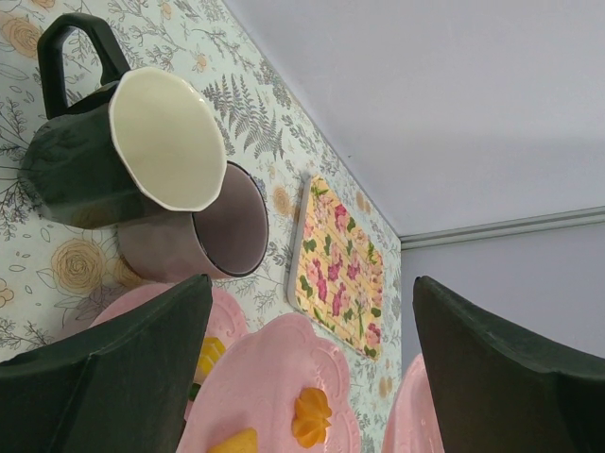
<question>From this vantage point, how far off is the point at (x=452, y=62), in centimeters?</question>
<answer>approximately 56.2 centimeters</answer>
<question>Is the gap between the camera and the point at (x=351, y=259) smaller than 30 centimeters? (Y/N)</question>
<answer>N</answer>
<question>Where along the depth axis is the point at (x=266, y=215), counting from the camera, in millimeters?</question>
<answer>approximately 347 millimeters</answer>
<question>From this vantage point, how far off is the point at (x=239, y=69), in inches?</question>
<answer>approximately 19.9 inches</answer>
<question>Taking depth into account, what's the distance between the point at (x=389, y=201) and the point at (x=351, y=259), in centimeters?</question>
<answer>approximately 25.2 centimeters</answer>
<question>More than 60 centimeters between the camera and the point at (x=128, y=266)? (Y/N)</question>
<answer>N</answer>
